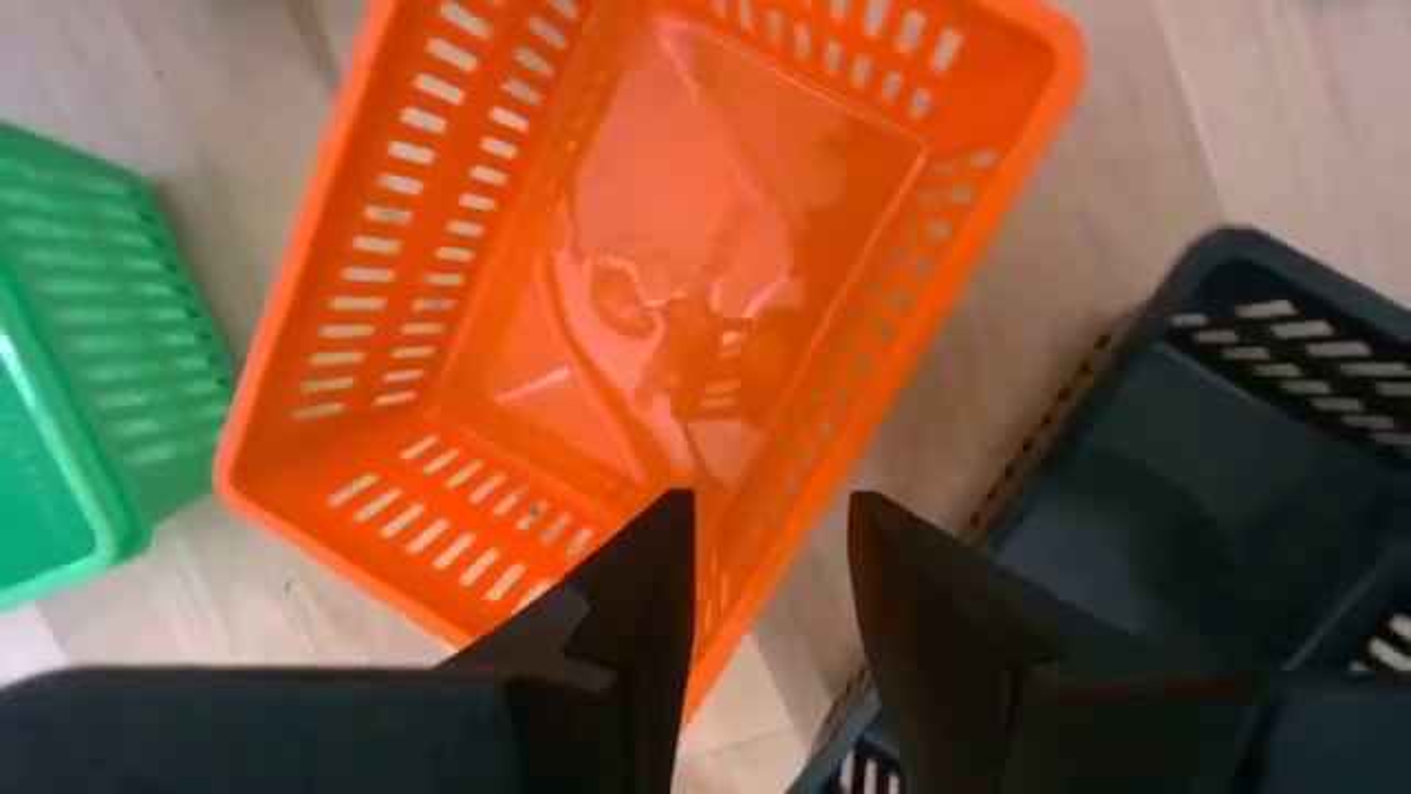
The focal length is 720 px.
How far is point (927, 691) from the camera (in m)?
0.079
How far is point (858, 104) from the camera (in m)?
0.167
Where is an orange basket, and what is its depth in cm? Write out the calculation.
Position in the image: (763, 561)
Edges: (343, 82), (888, 409)
Size in the image = sqrt((888 - 343)^2 + (409 - 82)^2) = 636 px
True size: about 11.8 cm
Distance from the camera = focal length * true size / size in the image = 720 * 11.8 / 636 = 13.4 cm
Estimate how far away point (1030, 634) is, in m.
0.063
